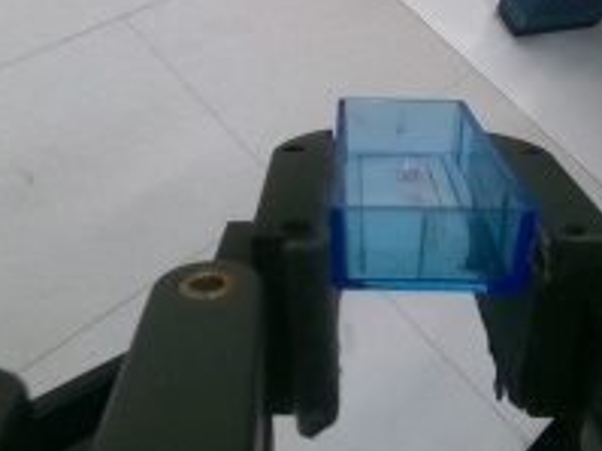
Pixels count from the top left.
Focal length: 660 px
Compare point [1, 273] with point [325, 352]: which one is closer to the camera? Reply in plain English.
Point [325, 352], it seems.
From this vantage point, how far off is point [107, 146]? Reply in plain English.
Estimated at 8 in.
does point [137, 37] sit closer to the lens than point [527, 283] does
No
